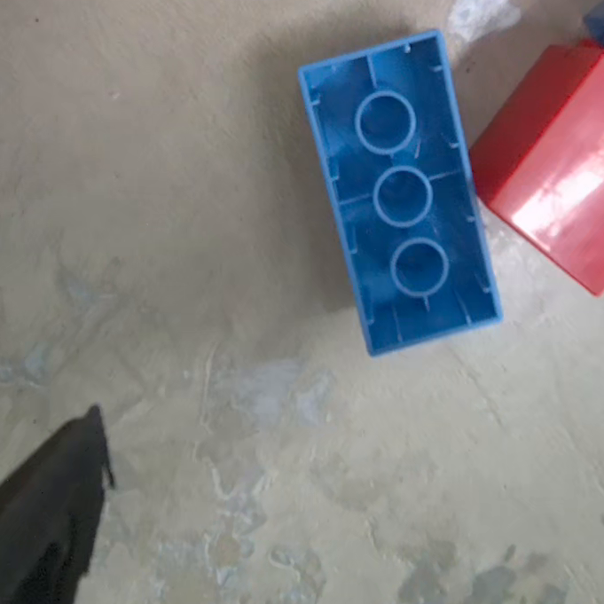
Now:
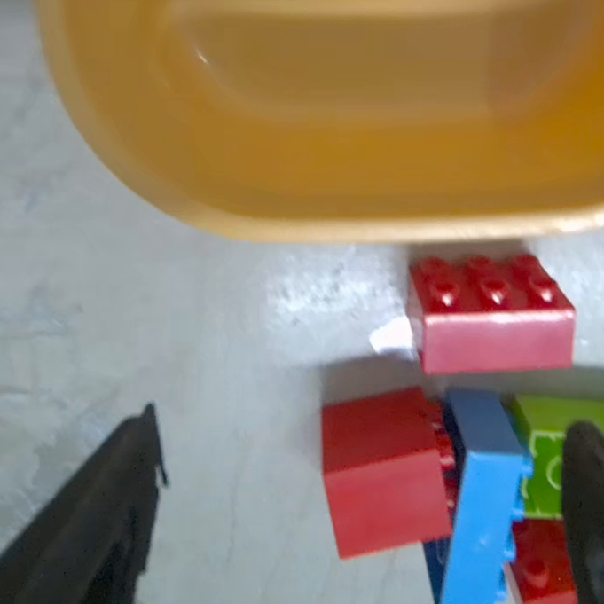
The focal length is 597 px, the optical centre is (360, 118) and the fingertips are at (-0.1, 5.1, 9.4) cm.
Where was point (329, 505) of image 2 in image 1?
[544, 254]
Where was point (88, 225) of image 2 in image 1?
[51, 163]
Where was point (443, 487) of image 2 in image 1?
out of view
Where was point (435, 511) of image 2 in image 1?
out of view
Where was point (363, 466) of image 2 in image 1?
[537, 161]
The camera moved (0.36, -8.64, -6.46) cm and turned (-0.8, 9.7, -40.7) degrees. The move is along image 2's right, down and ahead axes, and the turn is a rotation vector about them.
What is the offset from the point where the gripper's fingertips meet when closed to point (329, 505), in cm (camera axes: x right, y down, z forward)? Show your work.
Match in image 1: (544, 254)
Lens distortion: small, but non-square pixels can throw off triangulation
Depth by eye ≈ 19.4 cm
Right of the camera ≈ -1.0 cm
Down from the camera ≈ 11.8 cm
Offset = (right, down, depth) - fingertips = (-1.0, 11.8, 19.4) - (-0.1, 5.1, 9.4) = (-0.9, 6.7, 10.0) cm
If I closed now, would that point be between the fingertips? no
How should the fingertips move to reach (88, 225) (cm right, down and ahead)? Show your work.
Match in image 1: (51, 163)
Lens distortion: small
Corrected for the turn = (51, 163) rotated by (0.8, -9.7, 40.7) degrees = (-28, -113)
Shift in y = -113 - 225 = -338 px
Pixels from centre = -113 - 118 = -231 px
Depth = (focal length × move down - pixels from centre × move ahead) / shift = (597 × (-8.64) - (-231) × (-6.46)) / (-338) = (-5158.08 - 1492.26) / (-338) = -6650.34 / (-338) = 19.7 cm
Right of the camera ≈ -8.9 cm
Down from the camera ≈ 3.3 cm
Offset = (right, down, depth) - fingertips = (-8.9, 3.3, 19.7) - (-0.1, 5.1, 9.4) = (-8.8, -1.8, 10.3) cm
If I closed now, would that point be between the fingertips? no
